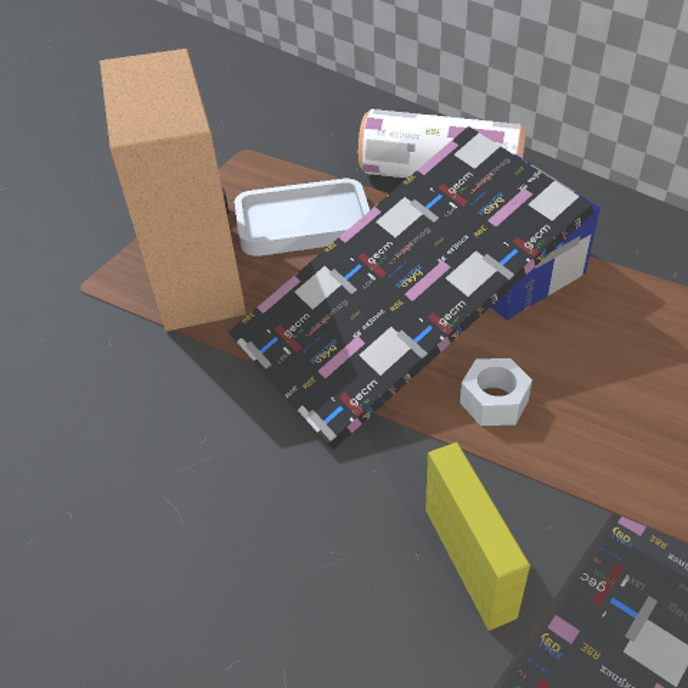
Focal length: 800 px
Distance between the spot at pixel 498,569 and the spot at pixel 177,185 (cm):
29.0 cm
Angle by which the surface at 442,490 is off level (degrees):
89 degrees
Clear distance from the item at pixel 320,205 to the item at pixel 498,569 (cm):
24.4 cm
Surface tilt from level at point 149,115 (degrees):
0 degrees
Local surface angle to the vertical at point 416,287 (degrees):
69 degrees
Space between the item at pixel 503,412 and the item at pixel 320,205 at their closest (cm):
16.4 cm
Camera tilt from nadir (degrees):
44 degrees
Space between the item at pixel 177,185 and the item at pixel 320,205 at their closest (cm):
0.9 cm
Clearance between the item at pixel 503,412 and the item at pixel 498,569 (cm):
5.8 cm
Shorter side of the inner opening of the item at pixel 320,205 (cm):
5.6 cm
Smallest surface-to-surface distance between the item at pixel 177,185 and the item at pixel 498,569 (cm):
20.3 cm
